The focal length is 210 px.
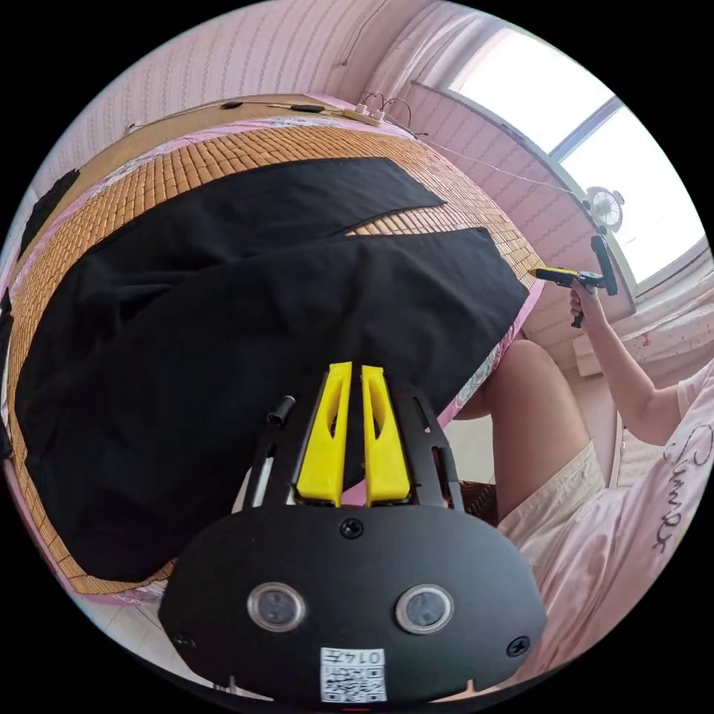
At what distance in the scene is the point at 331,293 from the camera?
0.26 metres

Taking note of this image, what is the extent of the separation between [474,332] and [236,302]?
36.7 cm

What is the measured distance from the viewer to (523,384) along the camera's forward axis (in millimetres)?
366

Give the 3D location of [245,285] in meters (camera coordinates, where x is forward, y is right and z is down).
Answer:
(0.217, -0.137, -0.093)

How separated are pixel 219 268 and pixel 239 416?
0.595 feet

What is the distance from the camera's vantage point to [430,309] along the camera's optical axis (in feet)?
1.03

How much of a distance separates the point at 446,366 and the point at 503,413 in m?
0.23

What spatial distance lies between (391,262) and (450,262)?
0.16 m

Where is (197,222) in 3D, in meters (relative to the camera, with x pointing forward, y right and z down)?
(0.225, -0.263, -0.228)

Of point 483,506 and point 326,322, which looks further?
point 483,506

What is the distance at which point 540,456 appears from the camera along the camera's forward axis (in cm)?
27.6

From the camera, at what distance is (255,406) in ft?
0.65

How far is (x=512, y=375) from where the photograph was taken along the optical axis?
393 millimetres

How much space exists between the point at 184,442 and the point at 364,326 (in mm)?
247

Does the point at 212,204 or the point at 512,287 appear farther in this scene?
the point at 512,287

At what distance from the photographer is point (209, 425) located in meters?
0.18

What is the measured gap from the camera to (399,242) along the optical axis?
34.0 centimetres

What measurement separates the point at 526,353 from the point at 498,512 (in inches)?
13.86

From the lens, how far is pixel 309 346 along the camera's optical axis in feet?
0.78

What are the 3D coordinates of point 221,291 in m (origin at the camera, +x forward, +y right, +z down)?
(0.206, -0.165, -0.085)

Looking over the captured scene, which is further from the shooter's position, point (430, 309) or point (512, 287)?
point (512, 287)
